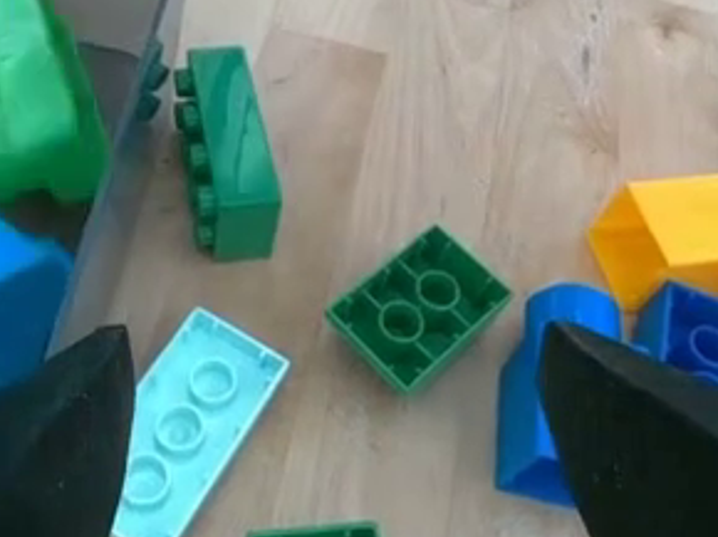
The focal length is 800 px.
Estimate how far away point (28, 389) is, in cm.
8.5
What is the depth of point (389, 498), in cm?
22.0
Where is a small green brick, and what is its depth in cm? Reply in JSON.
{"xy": [427, 303], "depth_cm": 23.4}
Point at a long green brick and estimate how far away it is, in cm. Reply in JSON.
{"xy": [229, 154], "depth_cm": 24.4}
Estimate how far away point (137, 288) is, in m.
0.25
